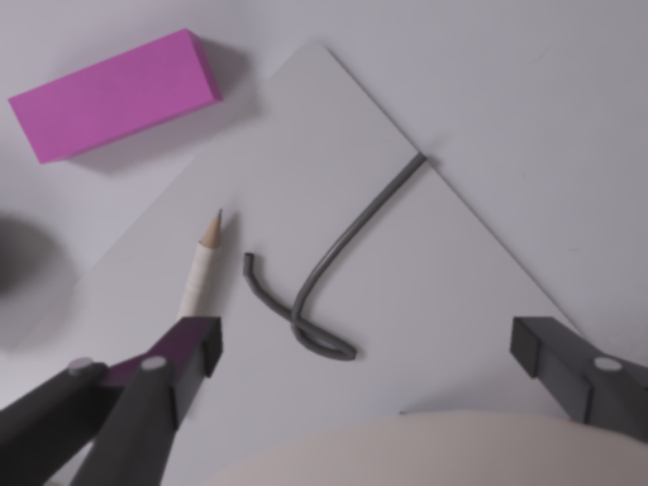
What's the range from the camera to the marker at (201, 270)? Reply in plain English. I'd estimate 9.5 inches.
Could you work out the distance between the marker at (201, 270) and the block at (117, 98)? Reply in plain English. Roughly 3.7 inches.
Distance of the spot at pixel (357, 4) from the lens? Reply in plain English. Around 8.6 inches.
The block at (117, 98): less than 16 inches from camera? yes
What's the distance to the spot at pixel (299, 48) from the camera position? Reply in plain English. The depth is 8.7 inches.
